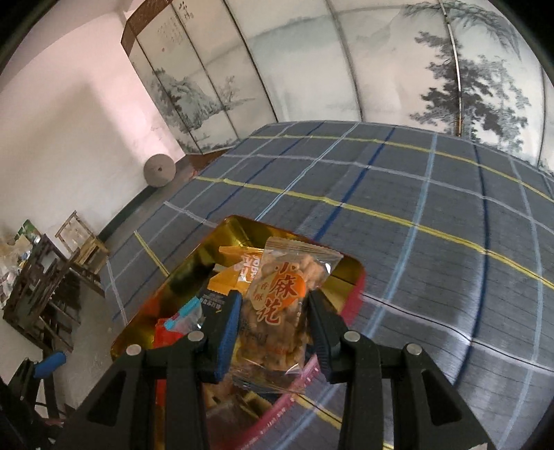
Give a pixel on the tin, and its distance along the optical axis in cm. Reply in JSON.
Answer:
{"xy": [180, 277], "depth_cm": 23.1}

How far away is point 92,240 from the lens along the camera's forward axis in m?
1.635

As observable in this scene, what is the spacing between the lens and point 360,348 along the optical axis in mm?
66

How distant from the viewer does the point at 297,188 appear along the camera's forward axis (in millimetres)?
336

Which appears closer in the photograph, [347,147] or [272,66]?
[347,147]

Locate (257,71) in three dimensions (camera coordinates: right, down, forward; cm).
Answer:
(-8.3, -92.0, 89.6)

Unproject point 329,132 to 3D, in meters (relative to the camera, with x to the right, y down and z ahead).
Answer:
(0.138, -0.261, 0.461)

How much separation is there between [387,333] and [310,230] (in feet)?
0.513

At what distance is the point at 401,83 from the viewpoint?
1.905 ft

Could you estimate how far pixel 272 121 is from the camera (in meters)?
1.154

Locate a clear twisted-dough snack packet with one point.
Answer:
[284,294]

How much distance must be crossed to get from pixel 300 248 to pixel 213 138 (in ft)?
5.906

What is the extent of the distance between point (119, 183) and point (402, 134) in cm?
306.4

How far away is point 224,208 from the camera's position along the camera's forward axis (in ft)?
1.209

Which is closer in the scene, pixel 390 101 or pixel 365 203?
pixel 365 203

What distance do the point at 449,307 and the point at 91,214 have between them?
10.725ft

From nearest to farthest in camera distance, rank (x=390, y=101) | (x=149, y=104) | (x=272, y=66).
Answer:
(x=390, y=101) → (x=272, y=66) → (x=149, y=104)

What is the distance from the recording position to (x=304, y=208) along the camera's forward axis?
297 mm

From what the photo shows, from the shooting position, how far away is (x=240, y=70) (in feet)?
3.128
